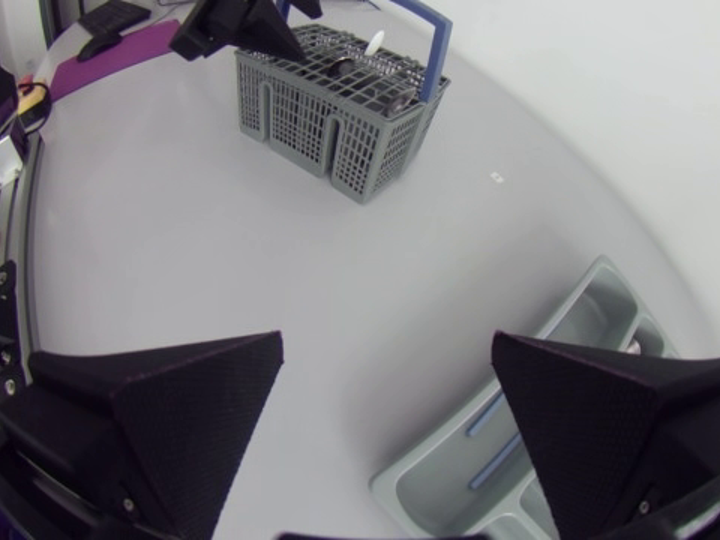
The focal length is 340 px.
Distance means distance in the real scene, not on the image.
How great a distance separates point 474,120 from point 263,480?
586 millimetres

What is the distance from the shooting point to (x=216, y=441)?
0.073 metres

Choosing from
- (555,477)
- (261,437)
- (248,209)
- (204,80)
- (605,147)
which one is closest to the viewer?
(555,477)

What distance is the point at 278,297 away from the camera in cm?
30.9

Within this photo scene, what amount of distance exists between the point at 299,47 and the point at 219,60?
1.417 feet

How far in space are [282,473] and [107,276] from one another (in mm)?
255

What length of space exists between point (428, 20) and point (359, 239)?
0.226m

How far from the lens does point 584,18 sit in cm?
39.5

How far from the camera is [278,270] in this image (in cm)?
32.4

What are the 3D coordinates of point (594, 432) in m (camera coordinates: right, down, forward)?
(0.049, 0.036, 0.054)

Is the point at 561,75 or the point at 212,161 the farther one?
the point at 561,75

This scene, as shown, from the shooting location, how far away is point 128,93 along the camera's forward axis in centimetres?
43.2

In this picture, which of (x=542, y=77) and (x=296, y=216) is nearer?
(x=296, y=216)

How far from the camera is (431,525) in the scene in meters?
0.216

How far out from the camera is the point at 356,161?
1.111 feet

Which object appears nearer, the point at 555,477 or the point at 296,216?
the point at 555,477

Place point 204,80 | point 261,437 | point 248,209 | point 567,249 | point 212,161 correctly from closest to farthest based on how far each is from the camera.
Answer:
point 261,437
point 248,209
point 212,161
point 567,249
point 204,80

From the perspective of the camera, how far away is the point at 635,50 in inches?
13.72

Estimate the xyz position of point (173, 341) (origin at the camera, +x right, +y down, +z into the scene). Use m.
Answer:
(-0.168, 0.065, 0.270)

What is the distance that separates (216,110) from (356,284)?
339 millimetres

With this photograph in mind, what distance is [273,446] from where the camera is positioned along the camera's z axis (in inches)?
9.56

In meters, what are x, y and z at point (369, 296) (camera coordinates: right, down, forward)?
(0.009, 0.025, 0.326)

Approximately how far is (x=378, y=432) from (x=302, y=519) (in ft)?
0.330
